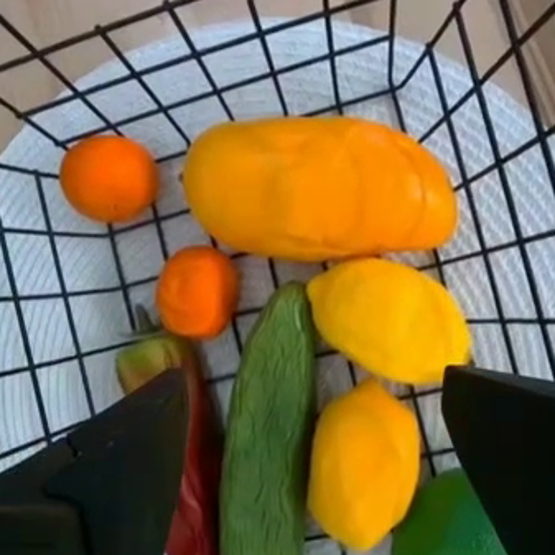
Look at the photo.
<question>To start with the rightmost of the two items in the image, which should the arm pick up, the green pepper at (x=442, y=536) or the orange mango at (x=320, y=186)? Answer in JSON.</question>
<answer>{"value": "the green pepper"}</answer>
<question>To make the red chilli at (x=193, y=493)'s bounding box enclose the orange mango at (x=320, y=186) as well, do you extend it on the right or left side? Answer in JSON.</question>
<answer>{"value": "right"}</answer>
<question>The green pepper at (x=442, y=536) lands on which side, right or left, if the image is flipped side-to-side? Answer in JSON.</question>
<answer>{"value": "left"}</answer>
